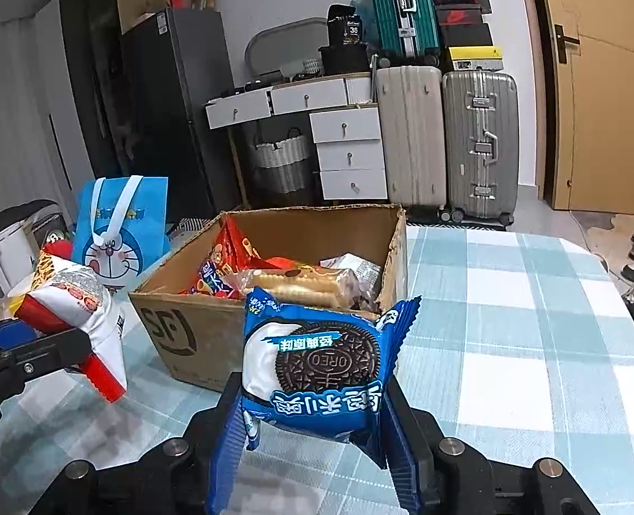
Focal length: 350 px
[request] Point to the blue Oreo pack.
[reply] (x=318, y=364)
